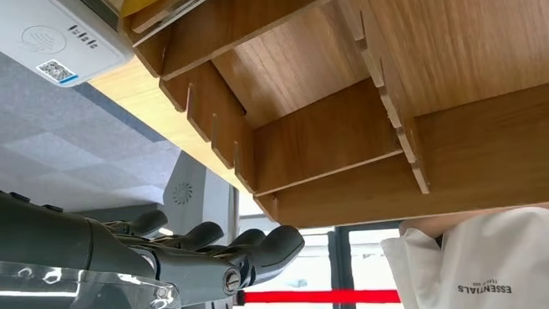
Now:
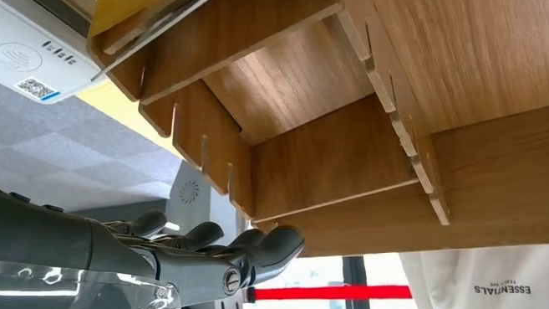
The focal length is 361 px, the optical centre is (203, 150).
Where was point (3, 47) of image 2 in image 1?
[32, 29]
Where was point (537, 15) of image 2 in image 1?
[502, 11]
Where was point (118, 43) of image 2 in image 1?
[146, 24]
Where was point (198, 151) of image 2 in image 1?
[209, 127]
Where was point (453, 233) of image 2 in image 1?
[432, 201]
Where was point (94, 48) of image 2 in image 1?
[124, 28]
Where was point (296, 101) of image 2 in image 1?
[296, 86]
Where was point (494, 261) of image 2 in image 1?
[476, 261]
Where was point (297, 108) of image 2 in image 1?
[298, 92]
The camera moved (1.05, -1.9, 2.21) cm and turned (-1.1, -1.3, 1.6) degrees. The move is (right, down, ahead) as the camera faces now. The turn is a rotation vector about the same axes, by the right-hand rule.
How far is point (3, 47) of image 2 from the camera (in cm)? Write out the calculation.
Match in image 1: (32, 29)
Lens distortion: small
With the camera's turn undone = (32, 29) rotated by (1.1, 1.3, -1.6) degrees = (37, 27)
Parallax in x = 37 - 3 = 34 px
Pixels from centre = 37 - 203 = -166 px
Depth = (focal length * move right - pixels from centre * move ahead) / parallax = (361 * 1.05 - (-166) * 2.21) / 34 = (379.05 - (-366.86)) / 34 = 745.91 / 34 = 21.9 cm
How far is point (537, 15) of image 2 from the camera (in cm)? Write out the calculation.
Match in image 1: (502, 11)
Lens distortion: small
With the camera's turn undone = (502, 11) rotated by (1.1, 1.3, -1.6) degrees = (514, -8)
Parallax in x = 514 - 537 = -23 px
Pixels from centre = 514 - 203 = 311 px
Depth = (focal length * move right - pixels from centre * move ahead) / parallax = (361 * 1.05 - 311 * 2.21) / (-23) = (379.05 - 687.31) / (-23) = -308.26 / (-23) = 13.4 cm
